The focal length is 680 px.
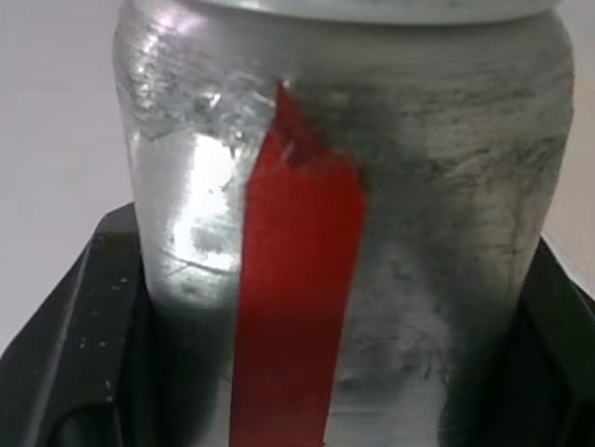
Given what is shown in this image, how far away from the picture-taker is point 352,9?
53 mm

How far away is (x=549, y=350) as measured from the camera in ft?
0.22

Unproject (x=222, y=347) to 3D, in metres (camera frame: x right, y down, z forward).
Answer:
(-0.007, 0.012, 0.065)

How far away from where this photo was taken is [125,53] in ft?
0.20

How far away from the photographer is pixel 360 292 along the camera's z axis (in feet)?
0.20

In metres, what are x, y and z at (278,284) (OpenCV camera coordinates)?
(-0.002, 0.005, 0.060)

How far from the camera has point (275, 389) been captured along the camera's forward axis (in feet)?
0.21

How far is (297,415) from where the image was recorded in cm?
6.6

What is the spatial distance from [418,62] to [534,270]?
3.3cm

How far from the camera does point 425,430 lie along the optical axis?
0.07 meters

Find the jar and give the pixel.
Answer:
(345,191)

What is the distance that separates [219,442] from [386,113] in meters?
0.04

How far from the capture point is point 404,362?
65mm

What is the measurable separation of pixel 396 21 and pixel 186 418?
0.151 feet
